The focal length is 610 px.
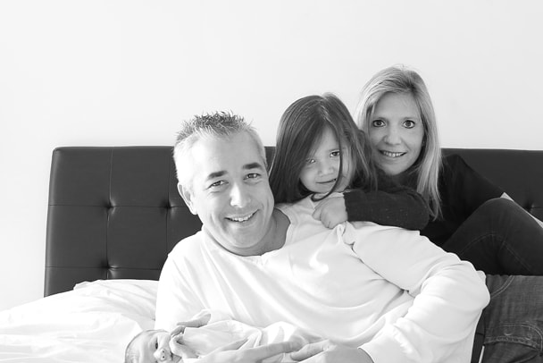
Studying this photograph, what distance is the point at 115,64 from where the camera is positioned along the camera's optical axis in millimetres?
2589

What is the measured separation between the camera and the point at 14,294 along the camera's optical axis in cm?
263

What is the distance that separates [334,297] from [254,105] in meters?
1.30

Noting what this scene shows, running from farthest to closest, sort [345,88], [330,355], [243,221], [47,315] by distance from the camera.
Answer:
[345,88] → [47,315] → [243,221] → [330,355]

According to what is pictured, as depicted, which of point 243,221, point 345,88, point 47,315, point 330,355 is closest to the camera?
point 330,355

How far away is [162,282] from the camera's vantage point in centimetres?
156

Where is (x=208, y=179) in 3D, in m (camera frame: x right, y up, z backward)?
(-0.15, 0.01, -1.45)

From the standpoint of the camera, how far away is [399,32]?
2493mm

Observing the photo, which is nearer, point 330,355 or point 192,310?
point 330,355

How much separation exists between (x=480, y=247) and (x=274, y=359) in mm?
729

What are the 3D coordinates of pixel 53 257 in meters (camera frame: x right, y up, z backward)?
(-0.82, -0.28, -2.37)

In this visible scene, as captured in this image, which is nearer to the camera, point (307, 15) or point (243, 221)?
point (243, 221)

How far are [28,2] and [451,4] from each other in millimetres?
1783

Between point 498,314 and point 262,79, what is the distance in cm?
144

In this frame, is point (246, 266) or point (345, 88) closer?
point (246, 266)

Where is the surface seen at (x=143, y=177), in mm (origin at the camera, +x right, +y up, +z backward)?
(-487, 16, -2363)

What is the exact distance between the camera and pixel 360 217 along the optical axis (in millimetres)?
1500

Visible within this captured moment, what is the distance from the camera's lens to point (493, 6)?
2459 millimetres

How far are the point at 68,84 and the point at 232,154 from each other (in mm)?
1420

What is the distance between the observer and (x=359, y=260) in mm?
1448

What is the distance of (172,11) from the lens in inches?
101

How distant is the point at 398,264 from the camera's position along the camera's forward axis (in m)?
1.40

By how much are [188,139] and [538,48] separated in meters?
1.67
